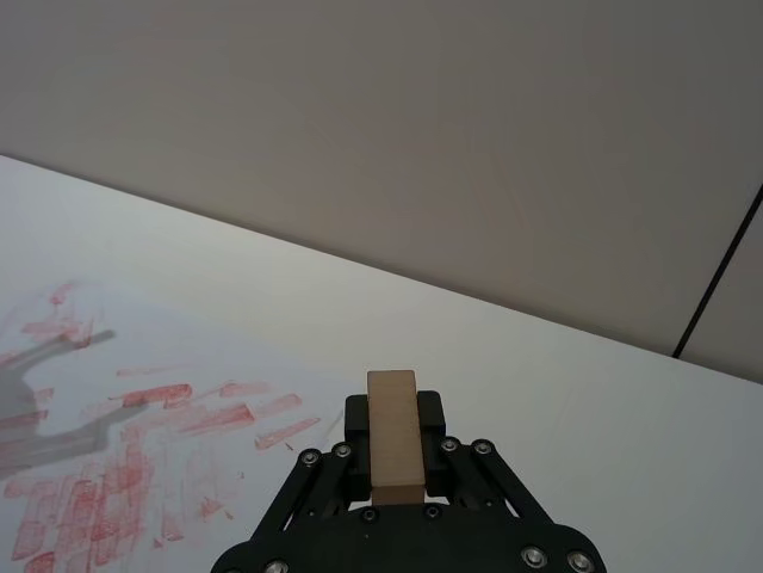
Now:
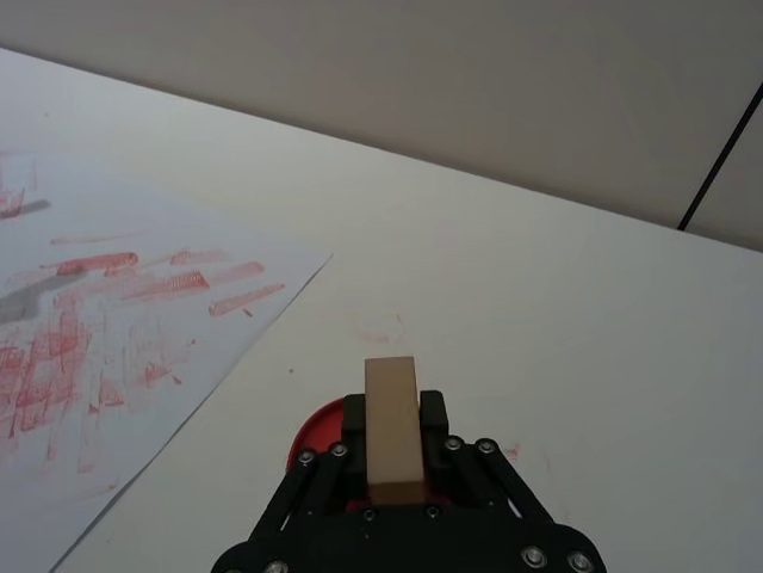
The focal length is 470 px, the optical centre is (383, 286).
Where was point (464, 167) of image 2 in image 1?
[476, 293]
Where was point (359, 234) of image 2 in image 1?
[384, 367]
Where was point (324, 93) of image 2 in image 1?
[352, 226]
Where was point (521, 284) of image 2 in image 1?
[530, 418]
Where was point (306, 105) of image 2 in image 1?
[335, 235]
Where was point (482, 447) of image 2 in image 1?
on the gripper
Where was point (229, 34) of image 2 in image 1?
[271, 175]
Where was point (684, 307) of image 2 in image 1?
[680, 442]
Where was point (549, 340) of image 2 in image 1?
[556, 476]
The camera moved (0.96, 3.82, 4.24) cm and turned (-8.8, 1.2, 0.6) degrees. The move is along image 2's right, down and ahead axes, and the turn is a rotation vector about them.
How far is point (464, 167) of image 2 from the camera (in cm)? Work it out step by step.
In image 1: (476, 293)
Lens distortion: small
With the camera's turn undone = (476, 293) rotated by (8.8, -1.2, -0.6) degrees = (466, 220)
Shift in y = 220 - 167 = 53 px
Pixels from centre = 220 - 286 = -66 px
Depth = (focal length * move down - pixels from centre * move ahead) / shift = (470 * 3.82 - (-66) * 4.24) / 53 = (1795.4 - (-279.84)) / 53 = 2075.24 / 53 = 39.2 cm
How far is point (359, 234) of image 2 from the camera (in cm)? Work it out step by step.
In image 1: (384, 367)
Lens distortion: small
With the camera's turn undone = (384, 367) rotated by (8.8, -1.2, -0.6) degrees = (375, 294)
Shift in y = 294 - 234 = 60 px
Pixels from centre = 294 - 286 = 8 px
Depth = (focal length * move down - pixels from centre * move ahead) / shift = (470 * 3.82 - 8 * 4.24) / 60 = (1795.4 - 33.92) / 60 = 1761.48 / 60 = 29.4 cm
